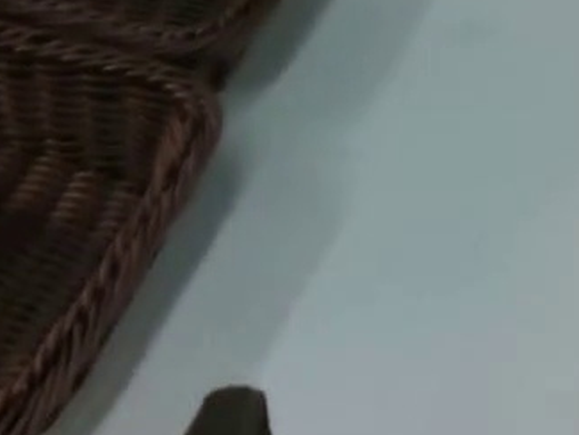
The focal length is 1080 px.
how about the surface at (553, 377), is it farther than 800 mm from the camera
No.
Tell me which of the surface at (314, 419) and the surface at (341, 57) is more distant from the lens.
The surface at (341, 57).
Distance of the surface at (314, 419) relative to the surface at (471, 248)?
Around 105 mm.
